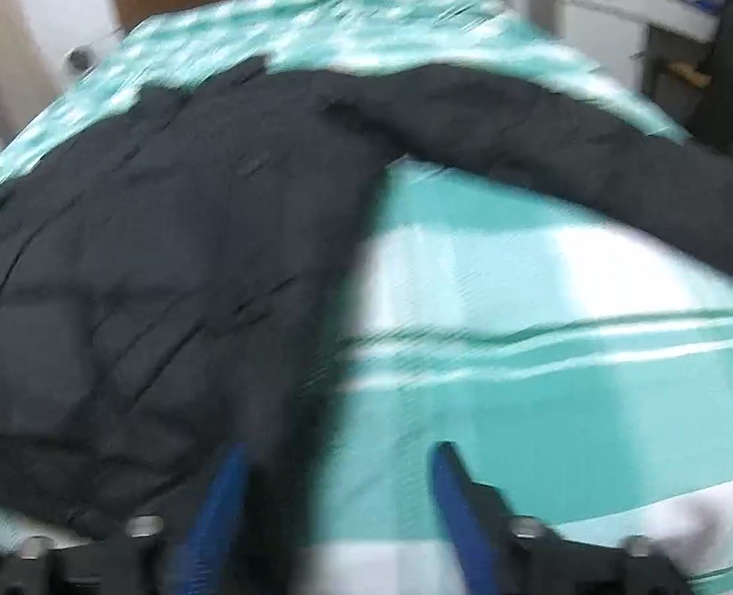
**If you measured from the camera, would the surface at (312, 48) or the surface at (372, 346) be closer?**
the surface at (372, 346)

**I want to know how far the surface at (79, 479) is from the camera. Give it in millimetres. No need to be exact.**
135 mm

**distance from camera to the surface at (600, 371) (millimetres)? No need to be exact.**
165 mm

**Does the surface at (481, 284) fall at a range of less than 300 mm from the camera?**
yes

